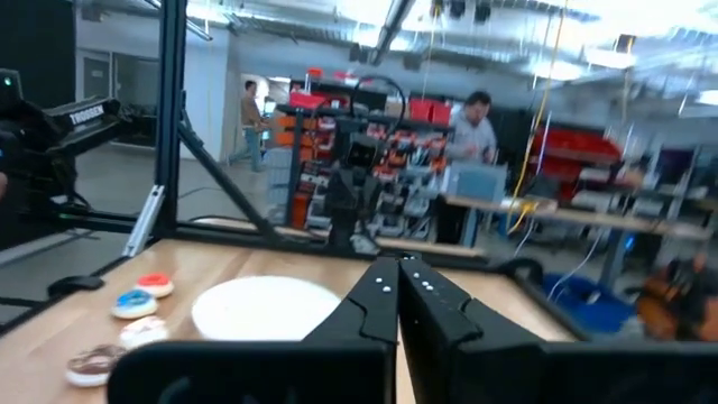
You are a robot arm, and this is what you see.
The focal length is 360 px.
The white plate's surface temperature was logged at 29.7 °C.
Q: the depth at the table near column 247, row 262? Answer in m.
A: The range from the camera to the table near column 247, row 262 is 0.66m.
Q: I want to know how far point column 11, row 91 is from the camera. Answer in m.
A: Measured from the camera, point column 11, row 91 is 0.59m away.
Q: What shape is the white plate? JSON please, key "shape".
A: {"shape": "round"}
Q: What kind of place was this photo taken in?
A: It looks like an indoor workshop or robotics lab.
Q: Camera-wise, point column 664, row 116 or point column 571, row 301, which is closer?
A: Comparing point column 664, row 116 with point column 571, row 301, the nearer to the camera is point column 571, row 301.
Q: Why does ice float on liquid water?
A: Ice is less dense than liquid water because water expands as it freezes.
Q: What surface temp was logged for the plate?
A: 29.7 °C
Q: How far from the camera would you say point column 386, row 265 is? Answer in m.
A: Point column 386, row 265 has a depth from the camera of 0.10m.
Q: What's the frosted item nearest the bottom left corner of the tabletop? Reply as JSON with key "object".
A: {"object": "donut"}
